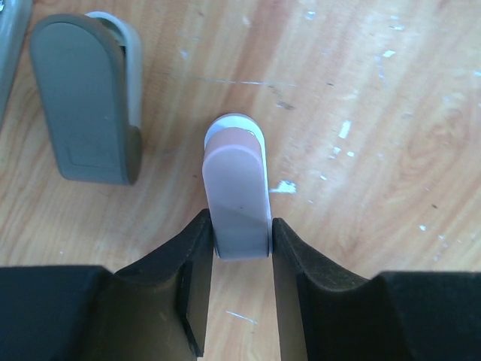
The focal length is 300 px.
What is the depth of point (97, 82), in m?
0.095
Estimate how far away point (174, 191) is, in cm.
15.4
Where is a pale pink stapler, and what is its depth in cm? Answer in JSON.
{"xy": [236, 184], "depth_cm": 10.4}
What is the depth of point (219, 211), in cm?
11.2
